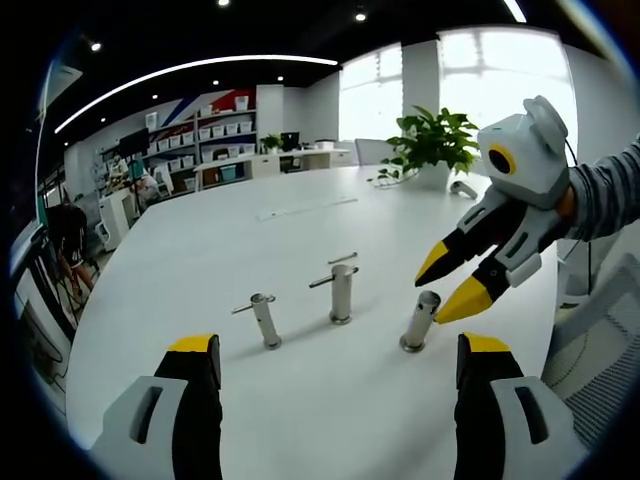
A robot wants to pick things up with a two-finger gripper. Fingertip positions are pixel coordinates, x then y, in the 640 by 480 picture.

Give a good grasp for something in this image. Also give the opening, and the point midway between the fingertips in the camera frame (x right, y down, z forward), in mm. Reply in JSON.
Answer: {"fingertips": [[261, 340], [271, 305]], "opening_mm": 43, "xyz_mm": [-60, 69, 175]}

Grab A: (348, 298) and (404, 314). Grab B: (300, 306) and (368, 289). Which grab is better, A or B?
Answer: B

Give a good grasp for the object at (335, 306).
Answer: [[305, 308], [364, 285]]

